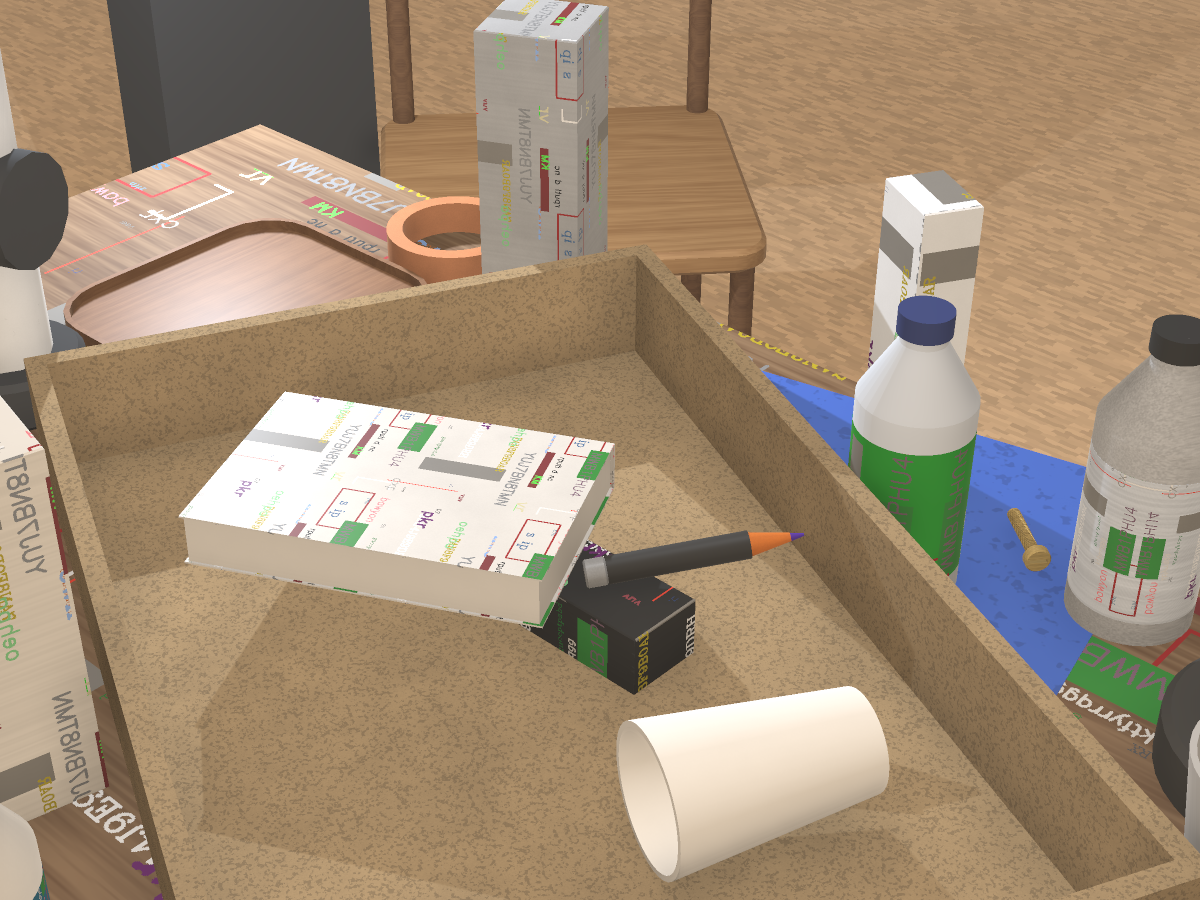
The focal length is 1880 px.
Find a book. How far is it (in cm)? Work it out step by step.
Position in the image: (404, 507)
Edge pixels: (217, 470), (588, 537)
Size in the image = sqrt((588 - 217)^2 + (537 - 470)^2) = 377 px
True size: about 20.5 cm
Distance from the camera = focal length * true size / size in the image = 1880 * 20.5 / 377 = 102.2 cm
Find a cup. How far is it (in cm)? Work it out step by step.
Position in the image: (745, 773)
Edge pixels: (626, 810), (871, 707)
Size in the image = sqrt((871 - 626)^2 + (810 - 707)^2) = 266 px
True size: about 12.5 cm
Distance from the camera = focal length * true size / size in the image = 1880 * 12.5 / 266 = 88.3 cm
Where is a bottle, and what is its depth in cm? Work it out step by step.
Position in the image: (1143, 499)
Edge pixels: (1122, 643), (1179, 314)
Size in the image = sqrt((1179 - 1122)^2 + (643 - 314)^2) = 334 px
True size: about 18.3 cm
Distance from the camera = focal length * true size / size in the image = 1880 * 18.3 / 334 = 103.0 cm
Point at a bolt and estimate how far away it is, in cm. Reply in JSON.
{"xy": [1033, 551], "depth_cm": 105.7}
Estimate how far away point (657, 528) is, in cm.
109.3
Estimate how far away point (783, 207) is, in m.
3.241
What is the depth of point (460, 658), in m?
0.995
